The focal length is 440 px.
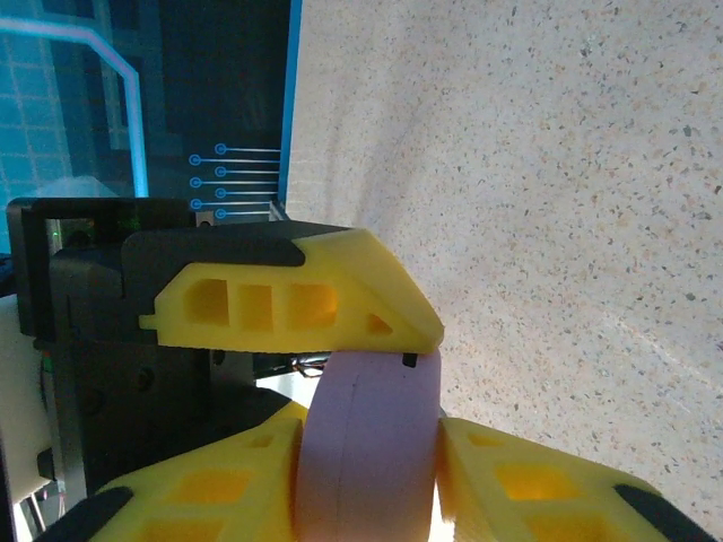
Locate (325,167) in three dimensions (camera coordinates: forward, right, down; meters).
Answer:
(0.551, -0.046, -0.134)

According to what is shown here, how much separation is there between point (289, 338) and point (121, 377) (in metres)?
0.05

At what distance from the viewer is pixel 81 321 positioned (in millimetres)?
99

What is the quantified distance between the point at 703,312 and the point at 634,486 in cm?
17.6

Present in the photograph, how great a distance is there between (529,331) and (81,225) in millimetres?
255

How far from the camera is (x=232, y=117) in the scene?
0.68 metres

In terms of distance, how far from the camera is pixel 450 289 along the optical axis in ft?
1.16

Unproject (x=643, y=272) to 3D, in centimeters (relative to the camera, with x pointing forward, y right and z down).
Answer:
(21.8, 13.9, -0.1)

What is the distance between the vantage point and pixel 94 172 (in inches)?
24.89

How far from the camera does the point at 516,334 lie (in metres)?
0.30

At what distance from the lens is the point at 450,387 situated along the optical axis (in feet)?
1.20

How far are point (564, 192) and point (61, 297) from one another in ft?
0.81

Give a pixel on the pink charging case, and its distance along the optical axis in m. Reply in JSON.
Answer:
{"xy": [367, 440], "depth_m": 0.079}

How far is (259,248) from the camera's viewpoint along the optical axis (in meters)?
0.09

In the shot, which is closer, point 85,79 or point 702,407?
point 702,407

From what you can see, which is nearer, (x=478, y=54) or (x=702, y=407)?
(x=702, y=407)

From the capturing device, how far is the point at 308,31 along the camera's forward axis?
558mm

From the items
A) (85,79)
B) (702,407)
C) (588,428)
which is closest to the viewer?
(702,407)
